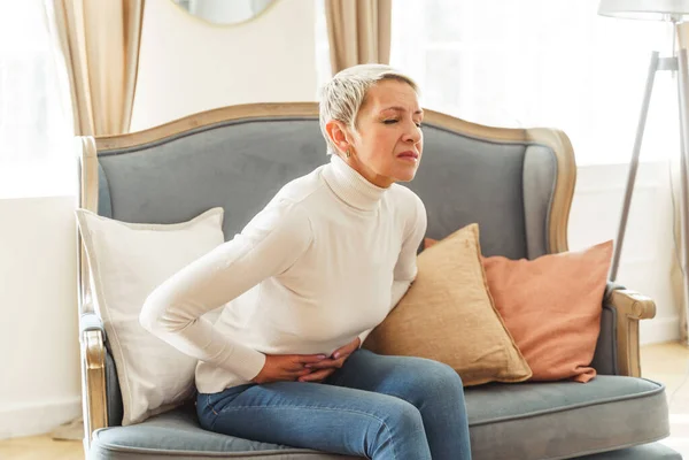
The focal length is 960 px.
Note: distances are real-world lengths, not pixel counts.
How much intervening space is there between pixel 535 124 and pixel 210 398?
8.45 feet

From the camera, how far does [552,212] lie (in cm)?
274

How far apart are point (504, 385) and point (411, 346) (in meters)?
0.24

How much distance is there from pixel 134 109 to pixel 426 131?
1.12 m

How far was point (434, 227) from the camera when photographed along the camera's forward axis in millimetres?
2684

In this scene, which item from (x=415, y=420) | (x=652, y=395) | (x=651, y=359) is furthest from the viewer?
(x=651, y=359)

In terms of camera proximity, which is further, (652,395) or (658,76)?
(658,76)

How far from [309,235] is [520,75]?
8.10 feet

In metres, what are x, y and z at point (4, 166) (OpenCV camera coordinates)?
(-1.17, -0.22, 3.30)

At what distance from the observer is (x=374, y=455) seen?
1.84 m

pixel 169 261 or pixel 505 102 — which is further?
pixel 505 102

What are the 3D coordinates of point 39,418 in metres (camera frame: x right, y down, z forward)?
(-1.04, 0.64, 3.25)

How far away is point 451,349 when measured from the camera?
7.64ft

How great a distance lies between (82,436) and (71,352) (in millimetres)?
296

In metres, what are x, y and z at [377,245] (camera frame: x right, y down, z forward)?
(0.07, 0.03, 2.08)

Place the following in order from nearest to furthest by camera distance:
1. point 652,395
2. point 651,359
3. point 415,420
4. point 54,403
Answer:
point 415,420, point 652,395, point 54,403, point 651,359

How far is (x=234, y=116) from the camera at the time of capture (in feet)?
8.56

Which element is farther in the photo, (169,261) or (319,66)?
(319,66)

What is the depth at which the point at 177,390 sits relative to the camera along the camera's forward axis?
7.06 ft

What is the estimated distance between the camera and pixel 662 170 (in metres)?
4.36

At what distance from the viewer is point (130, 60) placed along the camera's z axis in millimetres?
3137

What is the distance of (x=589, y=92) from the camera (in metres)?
4.34

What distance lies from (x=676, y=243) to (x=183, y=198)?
2.75 metres
